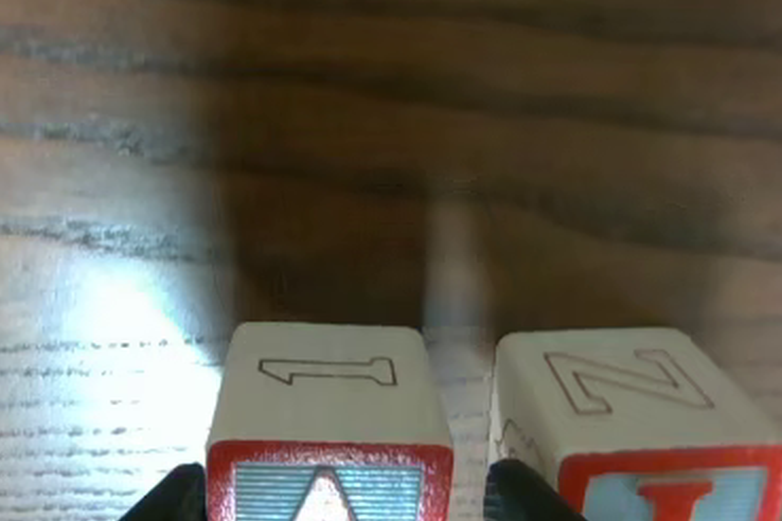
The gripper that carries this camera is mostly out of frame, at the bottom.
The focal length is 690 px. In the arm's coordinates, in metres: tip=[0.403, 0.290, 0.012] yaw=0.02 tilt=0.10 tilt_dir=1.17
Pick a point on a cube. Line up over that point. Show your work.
Cube: pixel (331, 435)
Spot straight below the gripper: (339, 516)
Gap right in the picture ≈ -0.002 m
Gap up in the picture ≈ 0.017 m
Picture right, in the arm's axes = (cos(yaw), sin(yaw)) = (cos(0.02), sin(0.02)) = (1.000, 0.020)
Picture up, in the arm's axes = (-sin(yaw), cos(yaw)) = (-0.020, 1.000)
Move = gap right * picture right + gap up * picture up = -0.002 * (1.000, 0.020) + 0.017 * (-0.020, 1.000) = (-0.002, 0.017) m
Goal = tip + move = (0.403, 0.290) + (-0.002, 0.017) = (0.401, 0.307) m
Length of the move = sqrt((-0.002)^2 + 0.017^2) = 0.017 m
Lined up before the move (within 0.02 m)? 0.017 < 0.02, so yes
